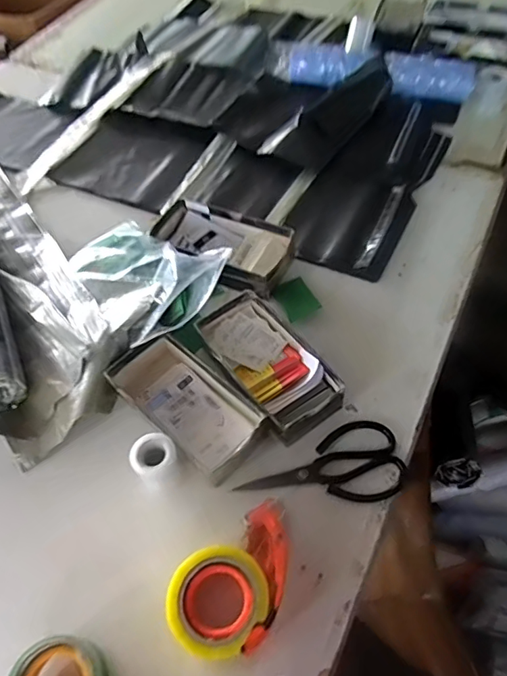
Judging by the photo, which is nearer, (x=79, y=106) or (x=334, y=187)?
(x=334, y=187)

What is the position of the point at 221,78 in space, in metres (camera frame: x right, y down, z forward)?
(-0.071, -0.583, 1.168)

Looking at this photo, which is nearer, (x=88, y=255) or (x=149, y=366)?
(x=149, y=366)

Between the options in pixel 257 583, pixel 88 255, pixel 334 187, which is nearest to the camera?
pixel 257 583

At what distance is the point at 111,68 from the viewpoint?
4.145 ft

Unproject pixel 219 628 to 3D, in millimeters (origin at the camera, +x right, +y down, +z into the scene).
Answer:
(-36, 304, 510)

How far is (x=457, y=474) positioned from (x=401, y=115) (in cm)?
72.9

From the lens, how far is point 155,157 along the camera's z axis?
107.9cm

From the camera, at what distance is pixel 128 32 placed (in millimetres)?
1359

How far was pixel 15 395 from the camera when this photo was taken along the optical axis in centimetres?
70.8

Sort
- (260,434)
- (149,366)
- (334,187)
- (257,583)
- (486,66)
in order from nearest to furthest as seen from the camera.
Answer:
(257,583), (260,434), (149,366), (334,187), (486,66)

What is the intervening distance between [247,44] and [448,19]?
48.8 centimetres

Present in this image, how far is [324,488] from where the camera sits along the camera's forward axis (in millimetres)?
624

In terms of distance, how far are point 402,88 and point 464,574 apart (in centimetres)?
97.7

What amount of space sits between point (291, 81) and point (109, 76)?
454 millimetres

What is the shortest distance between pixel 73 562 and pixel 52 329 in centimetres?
32.4

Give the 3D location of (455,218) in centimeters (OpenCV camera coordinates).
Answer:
(36.4, -21.5, 90.4)

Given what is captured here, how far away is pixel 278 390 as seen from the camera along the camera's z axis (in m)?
0.69

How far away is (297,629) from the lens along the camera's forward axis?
1.761ft

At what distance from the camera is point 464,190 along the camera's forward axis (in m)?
0.95

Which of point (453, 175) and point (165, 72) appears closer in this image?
point (453, 175)

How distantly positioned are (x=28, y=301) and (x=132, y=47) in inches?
31.35

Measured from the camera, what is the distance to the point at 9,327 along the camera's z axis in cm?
77.6
